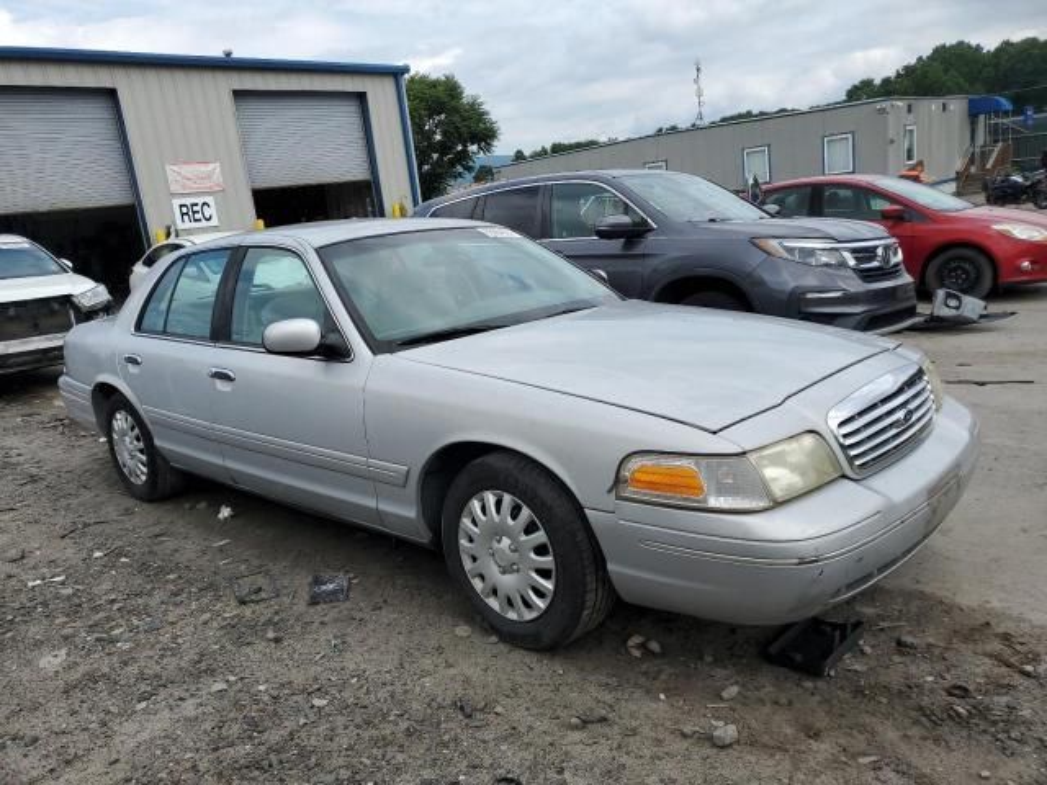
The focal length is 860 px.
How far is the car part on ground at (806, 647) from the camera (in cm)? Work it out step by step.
Endpoints: (764, 645), (851, 648)
True span ~ 29.3 cm
Span in pixels = sqrt((851 - 764)**2 + (648 - 645)**2) = 87 px
Distance = focal length * true span / span in pixels = 860 * 29.3 / 87 = 289.6 cm
